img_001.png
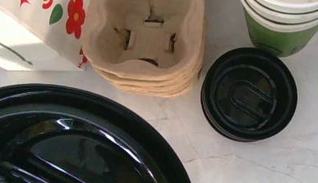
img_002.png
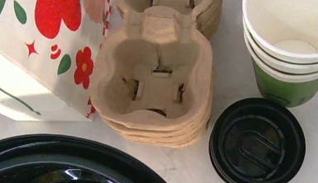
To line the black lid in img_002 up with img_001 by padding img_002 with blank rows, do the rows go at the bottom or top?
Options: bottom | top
bottom
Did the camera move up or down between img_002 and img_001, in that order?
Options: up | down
down
